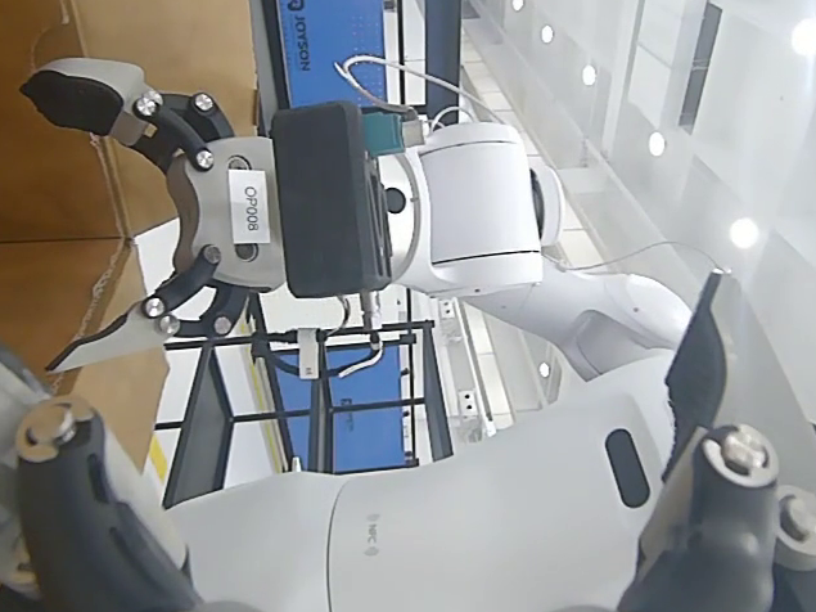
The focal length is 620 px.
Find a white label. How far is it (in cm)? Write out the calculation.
Pixel: (247, 187)
Edges: (247, 170), (252, 242)
Size in the image = sqrt((252 - 247)**2 + (242 - 170)**2) = 72 px
Actual size ~ 3.4 cm
Distance from the camera = focal length * actual size / size in the image = 620 * 3.4 / 72 = 29.3 cm
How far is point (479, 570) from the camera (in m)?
0.495
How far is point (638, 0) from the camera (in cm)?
537.4
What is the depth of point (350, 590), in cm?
51.2
